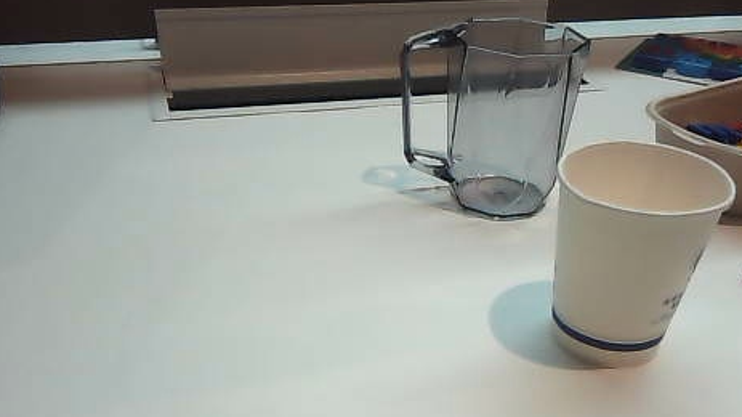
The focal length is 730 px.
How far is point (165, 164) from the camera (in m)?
0.496
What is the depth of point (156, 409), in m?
0.302
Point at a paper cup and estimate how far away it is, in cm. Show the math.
Pixel: (604, 299)
Opposite edges: (639, 362), (648, 145)
Apparent span = sqrt((648 - 639)^2 + (362 - 145)^2) = 217 px
Physical span ≈ 10.1 cm
Distance = focal length * physical span / apparent span = 730 * 10.1 / 217 = 34.0 cm
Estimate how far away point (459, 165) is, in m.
0.444
